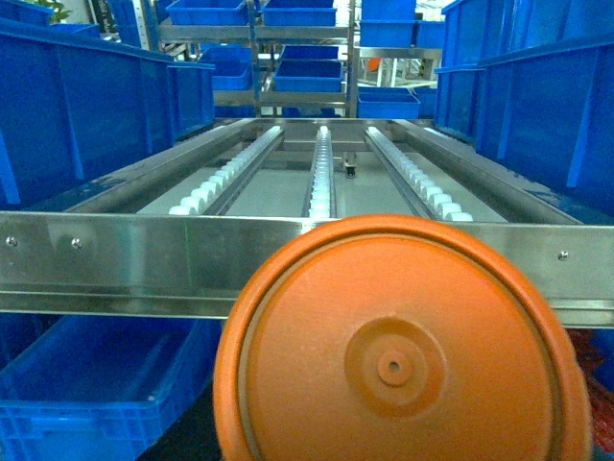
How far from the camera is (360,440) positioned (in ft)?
0.249

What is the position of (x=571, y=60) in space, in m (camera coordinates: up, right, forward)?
(0.196, 0.283, 0.421)

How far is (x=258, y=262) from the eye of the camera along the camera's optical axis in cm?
32.4

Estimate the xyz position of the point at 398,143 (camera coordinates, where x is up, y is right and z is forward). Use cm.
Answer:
(27.2, 24.2, 109.6)

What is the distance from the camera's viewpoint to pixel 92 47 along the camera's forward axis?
0.461m

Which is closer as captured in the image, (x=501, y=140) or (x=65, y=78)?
(x=65, y=78)

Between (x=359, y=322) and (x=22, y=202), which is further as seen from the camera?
(x=22, y=202)

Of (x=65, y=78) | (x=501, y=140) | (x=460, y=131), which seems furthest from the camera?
(x=460, y=131)

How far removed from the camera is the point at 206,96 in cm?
108.2

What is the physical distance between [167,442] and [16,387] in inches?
33.87

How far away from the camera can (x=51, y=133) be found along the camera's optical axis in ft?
1.349

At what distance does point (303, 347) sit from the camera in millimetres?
81

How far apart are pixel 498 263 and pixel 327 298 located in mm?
35

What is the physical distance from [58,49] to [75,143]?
9.8 cm

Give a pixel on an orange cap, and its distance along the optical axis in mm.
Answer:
[398,356], 79 mm

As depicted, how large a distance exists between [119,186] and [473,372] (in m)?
0.431

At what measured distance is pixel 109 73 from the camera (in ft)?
1.687

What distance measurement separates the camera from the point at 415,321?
81 millimetres
